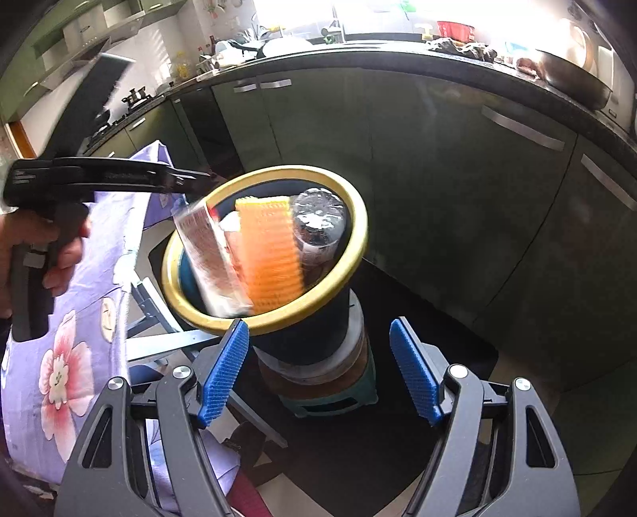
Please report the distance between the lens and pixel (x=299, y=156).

75.1 cm.

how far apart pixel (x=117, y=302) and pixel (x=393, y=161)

54.8 cm.

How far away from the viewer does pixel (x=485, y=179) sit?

35.0 cm.

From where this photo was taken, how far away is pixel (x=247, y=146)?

96.7 cm.

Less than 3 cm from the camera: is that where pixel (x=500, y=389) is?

No.

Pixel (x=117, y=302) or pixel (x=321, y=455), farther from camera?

Pixel (x=321, y=455).

